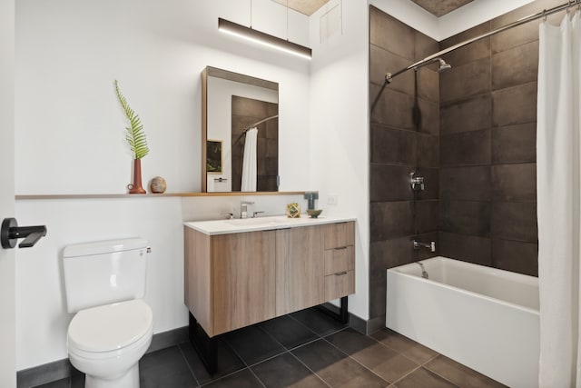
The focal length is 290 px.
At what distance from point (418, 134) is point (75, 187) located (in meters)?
2.73

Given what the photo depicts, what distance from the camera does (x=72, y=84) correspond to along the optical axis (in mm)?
1905

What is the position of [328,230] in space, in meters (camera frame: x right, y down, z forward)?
(0.30, 0.28, 2.30)

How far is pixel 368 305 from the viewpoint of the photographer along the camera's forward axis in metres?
2.37

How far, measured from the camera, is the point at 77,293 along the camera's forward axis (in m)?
1.75

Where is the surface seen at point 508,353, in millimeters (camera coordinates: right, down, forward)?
(1297, 944, 1746)

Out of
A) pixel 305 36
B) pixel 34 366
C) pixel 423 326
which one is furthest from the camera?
pixel 305 36

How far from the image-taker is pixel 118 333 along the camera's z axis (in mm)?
1460

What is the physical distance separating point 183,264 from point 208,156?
858mm

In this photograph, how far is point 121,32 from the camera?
6.74ft

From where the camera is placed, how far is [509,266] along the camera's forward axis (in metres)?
2.43

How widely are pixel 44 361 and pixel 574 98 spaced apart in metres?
3.34

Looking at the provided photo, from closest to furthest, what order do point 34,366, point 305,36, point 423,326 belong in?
point 34,366
point 423,326
point 305,36

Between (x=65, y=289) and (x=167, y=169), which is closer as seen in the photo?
(x=65, y=289)

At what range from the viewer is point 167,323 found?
7.20ft

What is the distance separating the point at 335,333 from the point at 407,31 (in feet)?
8.72

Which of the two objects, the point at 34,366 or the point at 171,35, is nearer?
the point at 34,366

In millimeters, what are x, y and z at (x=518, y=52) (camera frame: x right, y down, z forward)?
(1824, -1131, 2348)

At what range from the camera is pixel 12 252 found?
74 cm

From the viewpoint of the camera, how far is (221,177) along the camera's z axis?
7.88 ft

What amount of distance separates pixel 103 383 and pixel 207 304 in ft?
1.98

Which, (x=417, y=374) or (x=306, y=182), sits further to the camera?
(x=306, y=182)

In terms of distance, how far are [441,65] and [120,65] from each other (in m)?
2.29
